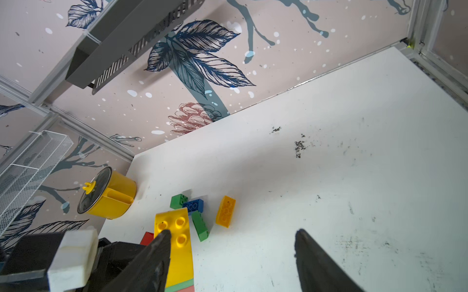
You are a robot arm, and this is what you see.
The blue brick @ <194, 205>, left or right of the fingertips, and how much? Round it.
Left by 11cm
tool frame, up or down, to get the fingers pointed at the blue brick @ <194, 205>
Down
